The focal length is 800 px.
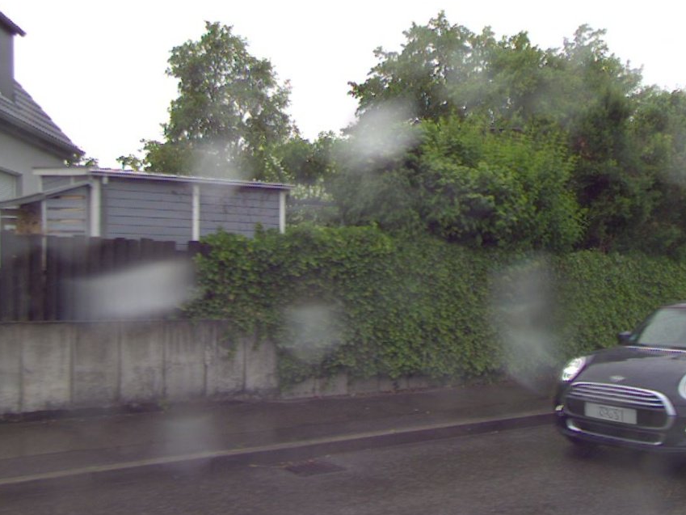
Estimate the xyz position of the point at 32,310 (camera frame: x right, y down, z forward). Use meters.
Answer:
(-3.03, 0.50, 7.63)

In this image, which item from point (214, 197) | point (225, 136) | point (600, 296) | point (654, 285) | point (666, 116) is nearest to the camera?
point (214, 197)

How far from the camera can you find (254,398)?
350 inches

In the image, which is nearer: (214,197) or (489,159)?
(214,197)

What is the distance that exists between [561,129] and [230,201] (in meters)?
6.65

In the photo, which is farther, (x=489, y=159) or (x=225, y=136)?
(x=225, y=136)

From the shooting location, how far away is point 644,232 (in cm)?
1393

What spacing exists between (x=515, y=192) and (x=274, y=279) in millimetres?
3761

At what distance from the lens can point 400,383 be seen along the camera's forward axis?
10180 mm

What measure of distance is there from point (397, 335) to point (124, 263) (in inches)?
143

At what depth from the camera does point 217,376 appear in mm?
8755

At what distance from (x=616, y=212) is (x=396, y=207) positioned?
494 cm

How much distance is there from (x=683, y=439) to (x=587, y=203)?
667 cm

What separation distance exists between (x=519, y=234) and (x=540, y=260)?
0.58 metres

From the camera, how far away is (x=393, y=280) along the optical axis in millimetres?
10112

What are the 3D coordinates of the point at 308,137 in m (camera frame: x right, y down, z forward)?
(-1.16, -3.70, 25.91)

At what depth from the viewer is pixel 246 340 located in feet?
29.6

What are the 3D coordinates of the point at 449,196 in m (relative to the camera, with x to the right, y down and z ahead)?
(1.43, -0.78, 10.85)

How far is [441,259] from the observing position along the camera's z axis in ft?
34.9

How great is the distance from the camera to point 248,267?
29.7 feet

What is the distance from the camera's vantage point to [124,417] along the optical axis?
26.5 ft

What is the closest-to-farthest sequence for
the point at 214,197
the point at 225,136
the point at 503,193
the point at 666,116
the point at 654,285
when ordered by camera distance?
the point at 214,197
the point at 503,193
the point at 654,285
the point at 666,116
the point at 225,136
